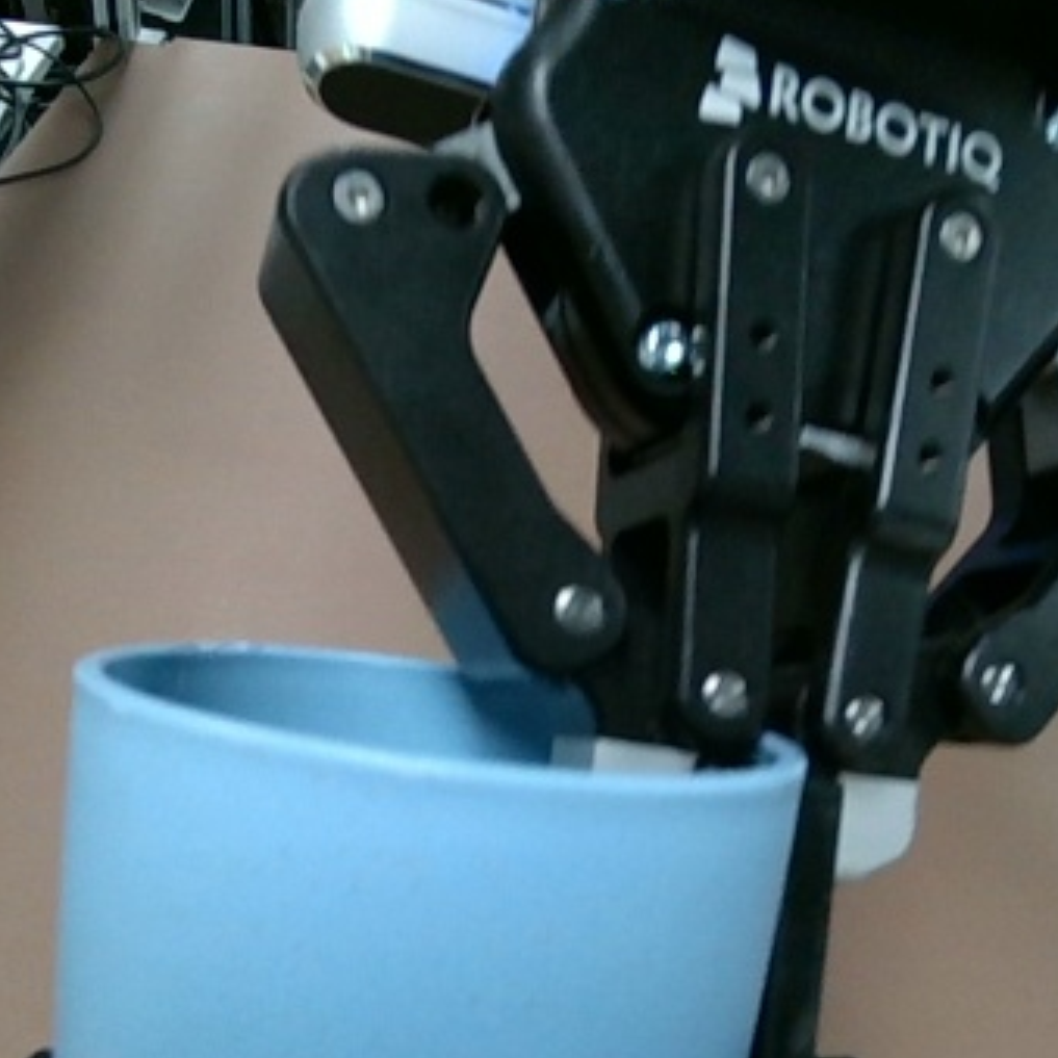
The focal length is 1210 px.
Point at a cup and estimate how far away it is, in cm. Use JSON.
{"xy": [407, 981], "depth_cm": 11.4}
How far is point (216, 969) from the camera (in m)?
0.115
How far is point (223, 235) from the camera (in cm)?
102.2
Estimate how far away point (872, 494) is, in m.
0.161
